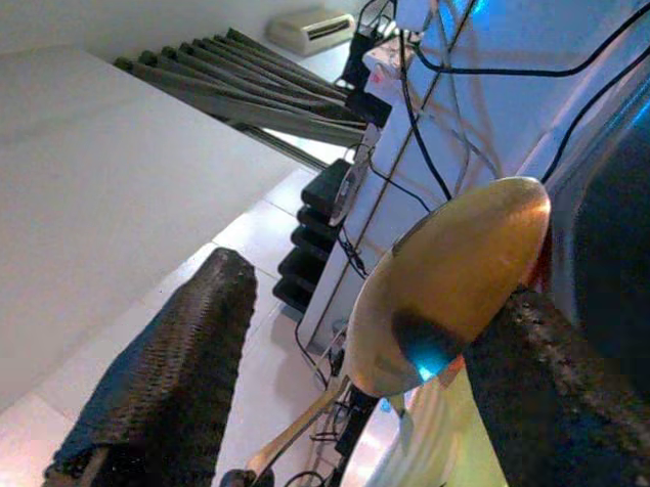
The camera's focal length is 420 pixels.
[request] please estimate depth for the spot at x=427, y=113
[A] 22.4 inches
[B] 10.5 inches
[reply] A
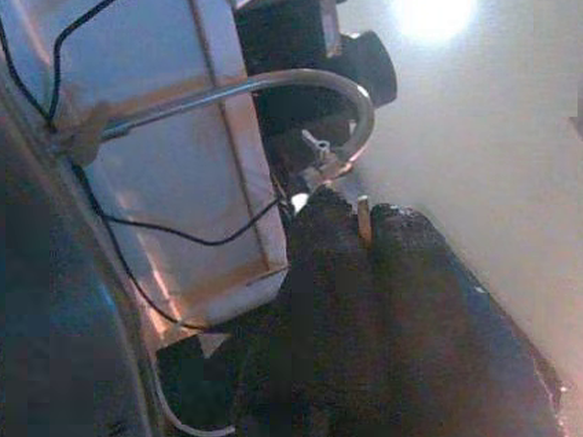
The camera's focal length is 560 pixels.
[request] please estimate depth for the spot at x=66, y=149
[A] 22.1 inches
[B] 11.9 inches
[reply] A
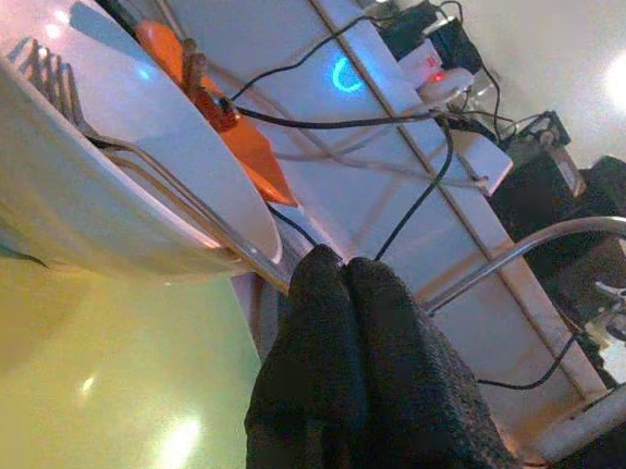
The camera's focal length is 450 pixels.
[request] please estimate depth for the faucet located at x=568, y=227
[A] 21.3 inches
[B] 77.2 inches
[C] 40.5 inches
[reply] A
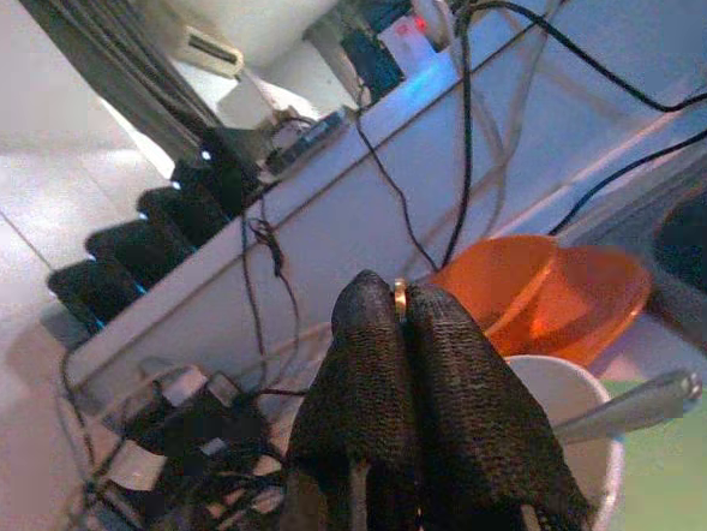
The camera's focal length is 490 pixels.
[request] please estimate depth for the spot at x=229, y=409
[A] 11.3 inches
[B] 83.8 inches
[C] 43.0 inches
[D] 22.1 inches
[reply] D
